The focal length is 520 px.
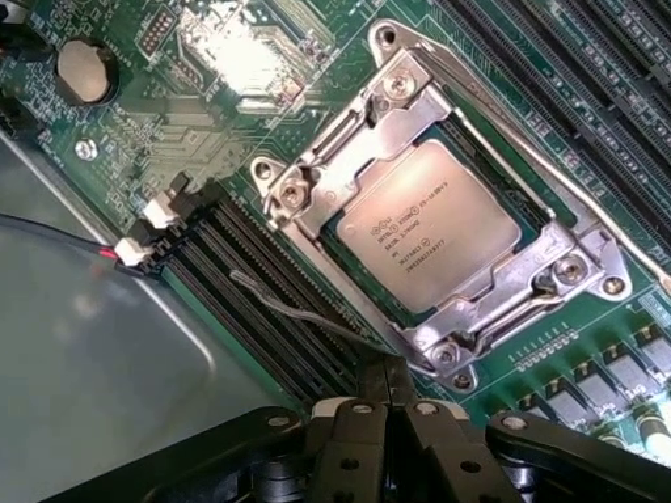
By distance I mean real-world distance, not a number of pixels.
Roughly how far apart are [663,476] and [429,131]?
0.095 m

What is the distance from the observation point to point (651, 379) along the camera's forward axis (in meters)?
0.150

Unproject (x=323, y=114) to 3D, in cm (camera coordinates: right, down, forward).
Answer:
(-0.4, -4.2, 15.6)

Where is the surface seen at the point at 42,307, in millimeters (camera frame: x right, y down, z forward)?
(-91, 17, 161)

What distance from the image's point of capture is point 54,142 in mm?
192

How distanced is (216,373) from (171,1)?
0.128 m

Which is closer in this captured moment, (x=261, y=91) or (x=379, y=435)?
(x=379, y=435)

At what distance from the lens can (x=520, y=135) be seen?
0.452 ft

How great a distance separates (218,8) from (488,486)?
0.479 ft

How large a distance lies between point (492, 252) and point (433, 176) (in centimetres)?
2.8

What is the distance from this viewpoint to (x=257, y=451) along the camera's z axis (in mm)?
98

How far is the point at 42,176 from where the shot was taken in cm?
19.1

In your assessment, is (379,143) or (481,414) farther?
(481,414)

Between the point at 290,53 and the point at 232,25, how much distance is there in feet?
0.067

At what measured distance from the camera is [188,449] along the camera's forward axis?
9.5 cm

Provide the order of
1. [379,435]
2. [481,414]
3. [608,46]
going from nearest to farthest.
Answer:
[379,435]
[608,46]
[481,414]

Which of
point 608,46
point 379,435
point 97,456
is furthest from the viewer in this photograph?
point 97,456

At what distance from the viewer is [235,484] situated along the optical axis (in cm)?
9.5

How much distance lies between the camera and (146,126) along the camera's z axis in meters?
0.177

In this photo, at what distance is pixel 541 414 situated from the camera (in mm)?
162

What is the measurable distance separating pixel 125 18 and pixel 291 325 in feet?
0.381

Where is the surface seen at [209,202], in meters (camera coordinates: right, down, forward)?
(-0.041, -0.016, 0.166)

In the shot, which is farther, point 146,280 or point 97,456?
point 146,280
